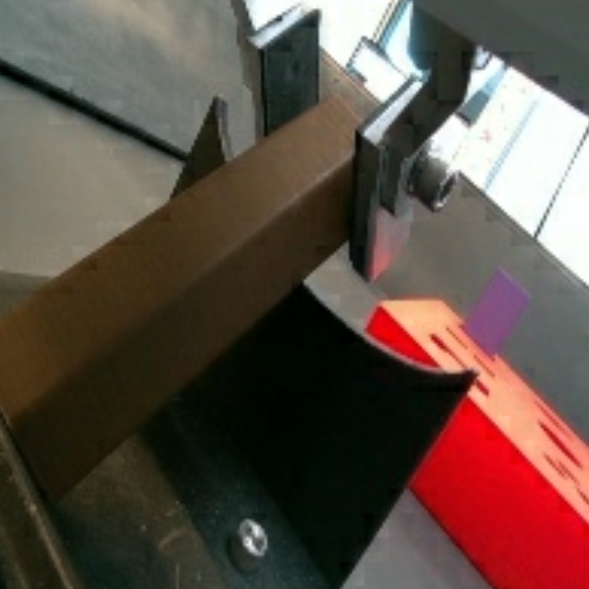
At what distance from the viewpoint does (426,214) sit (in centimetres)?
57.5

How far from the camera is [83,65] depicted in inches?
12.89

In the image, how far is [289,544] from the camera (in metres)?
0.148

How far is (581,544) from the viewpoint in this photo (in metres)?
0.217

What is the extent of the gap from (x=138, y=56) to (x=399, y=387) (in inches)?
12.69

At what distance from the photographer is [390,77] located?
237.1 centimetres

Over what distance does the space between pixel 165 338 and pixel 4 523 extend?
45 mm

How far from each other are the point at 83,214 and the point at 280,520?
5.88 inches

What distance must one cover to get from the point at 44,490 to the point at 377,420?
89mm

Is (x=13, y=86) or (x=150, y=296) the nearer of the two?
(x=150, y=296)

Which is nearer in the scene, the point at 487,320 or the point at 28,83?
the point at 28,83

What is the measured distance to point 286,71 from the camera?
0.136m

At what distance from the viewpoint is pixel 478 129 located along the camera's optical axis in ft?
2.012

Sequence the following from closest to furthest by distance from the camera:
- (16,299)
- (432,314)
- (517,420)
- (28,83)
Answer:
(16,299)
(517,420)
(28,83)
(432,314)

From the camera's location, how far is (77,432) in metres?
0.103

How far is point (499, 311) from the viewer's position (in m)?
0.387

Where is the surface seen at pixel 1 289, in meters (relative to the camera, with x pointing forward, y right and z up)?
(0.145, -0.089, 0.001)

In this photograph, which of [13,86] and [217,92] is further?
[217,92]

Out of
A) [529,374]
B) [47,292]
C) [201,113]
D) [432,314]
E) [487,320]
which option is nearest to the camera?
[47,292]

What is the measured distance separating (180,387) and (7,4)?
0.870 feet

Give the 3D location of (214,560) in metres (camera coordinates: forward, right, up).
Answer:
(0.126, -0.021, -0.053)

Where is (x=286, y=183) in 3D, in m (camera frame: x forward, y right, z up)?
(0.121, -0.002, 0.021)

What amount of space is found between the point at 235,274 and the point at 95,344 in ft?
0.109
